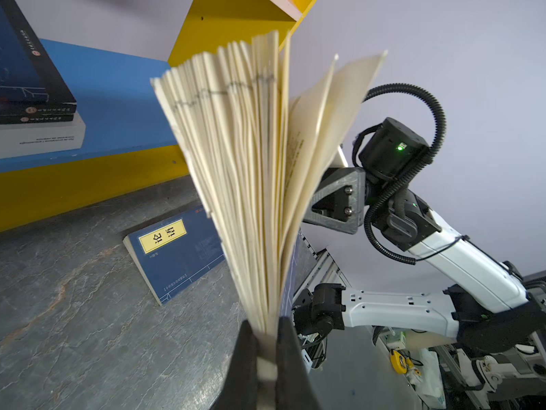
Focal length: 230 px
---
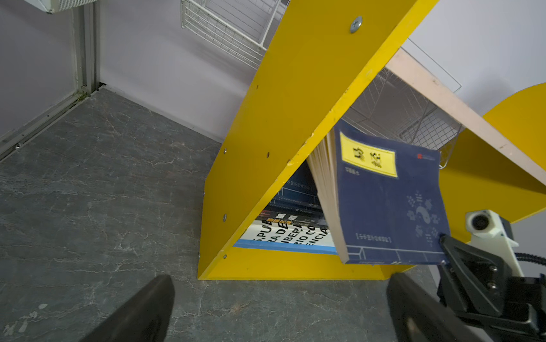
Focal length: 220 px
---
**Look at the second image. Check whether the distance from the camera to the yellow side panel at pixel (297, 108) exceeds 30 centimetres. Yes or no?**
No

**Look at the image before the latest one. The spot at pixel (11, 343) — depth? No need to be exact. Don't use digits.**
Twenty-six centimetres

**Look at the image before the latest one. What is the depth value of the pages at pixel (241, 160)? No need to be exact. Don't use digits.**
Seven centimetres

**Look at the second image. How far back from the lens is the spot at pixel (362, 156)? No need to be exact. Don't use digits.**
Twenty-four centimetres

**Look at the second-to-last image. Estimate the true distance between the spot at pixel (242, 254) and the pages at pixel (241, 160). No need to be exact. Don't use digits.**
Three centimetres

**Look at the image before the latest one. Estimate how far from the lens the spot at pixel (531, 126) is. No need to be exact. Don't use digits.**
Fifty-five centimetres

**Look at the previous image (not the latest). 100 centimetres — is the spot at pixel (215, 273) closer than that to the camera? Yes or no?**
Yes

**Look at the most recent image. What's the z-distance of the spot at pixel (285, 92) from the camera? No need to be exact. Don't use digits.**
Twenty-three centimetres

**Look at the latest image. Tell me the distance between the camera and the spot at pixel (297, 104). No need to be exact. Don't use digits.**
Twenty centimetres

